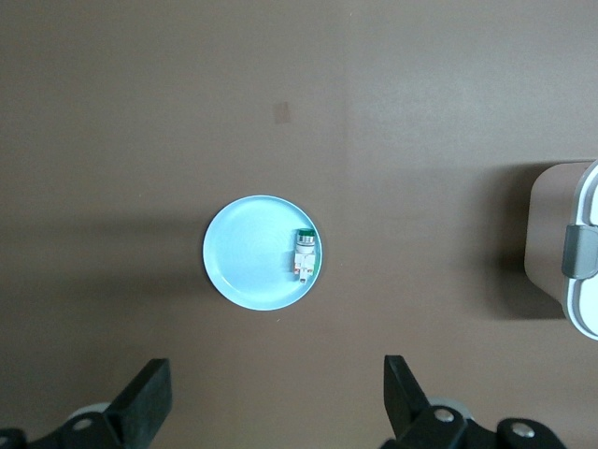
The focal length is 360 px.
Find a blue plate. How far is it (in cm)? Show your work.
Position in the image: (252, 234)
Edges: (203, 253), (321, 253)
Span in pixels = 321 - 203 = 118 px
Actual span ~ 18.6 cm
Distance = focal length * actual span / span in pixels = 360 * 18.6 / 118 = 56.7 cm
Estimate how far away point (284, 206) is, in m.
0.56
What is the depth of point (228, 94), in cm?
53.3
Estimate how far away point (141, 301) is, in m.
0.59
